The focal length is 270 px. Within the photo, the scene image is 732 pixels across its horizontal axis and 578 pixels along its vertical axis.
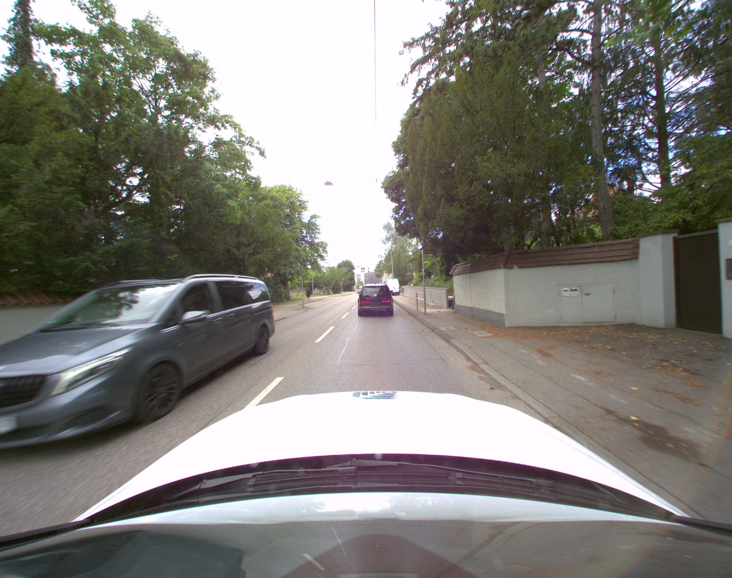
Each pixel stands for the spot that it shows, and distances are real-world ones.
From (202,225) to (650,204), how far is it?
53.7 ft

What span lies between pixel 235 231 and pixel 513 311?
2102 cm

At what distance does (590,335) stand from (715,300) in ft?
7.31

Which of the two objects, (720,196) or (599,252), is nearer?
(599,252)

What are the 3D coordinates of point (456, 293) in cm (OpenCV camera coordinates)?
(404, 27, 1291)

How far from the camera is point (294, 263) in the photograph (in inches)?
1340

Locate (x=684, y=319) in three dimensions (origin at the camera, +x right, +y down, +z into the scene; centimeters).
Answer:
(714, 73, 625)

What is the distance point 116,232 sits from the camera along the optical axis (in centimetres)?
866

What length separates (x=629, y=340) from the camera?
5.56m

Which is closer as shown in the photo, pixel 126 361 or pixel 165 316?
pixel 126 361

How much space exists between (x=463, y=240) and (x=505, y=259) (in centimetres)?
276

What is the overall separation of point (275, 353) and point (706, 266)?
9471 mm

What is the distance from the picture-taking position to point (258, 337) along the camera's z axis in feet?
20.7

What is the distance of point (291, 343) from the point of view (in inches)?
283

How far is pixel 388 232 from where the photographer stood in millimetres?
59747

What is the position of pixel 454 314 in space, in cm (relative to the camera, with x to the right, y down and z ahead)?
(354, 115, 1162)

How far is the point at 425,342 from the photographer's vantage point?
707 cm

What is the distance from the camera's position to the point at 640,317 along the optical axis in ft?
22.9

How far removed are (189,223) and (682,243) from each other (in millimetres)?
14360

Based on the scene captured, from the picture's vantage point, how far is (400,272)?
60982 mm

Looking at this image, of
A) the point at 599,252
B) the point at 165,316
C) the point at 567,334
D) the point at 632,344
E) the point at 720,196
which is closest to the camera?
the point at 165,316

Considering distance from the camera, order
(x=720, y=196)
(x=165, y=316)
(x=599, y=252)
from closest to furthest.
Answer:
(x=165, y=316)
(x=599, y=252)
(x=720, y=196)

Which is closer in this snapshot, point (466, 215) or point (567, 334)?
point (567, 334)
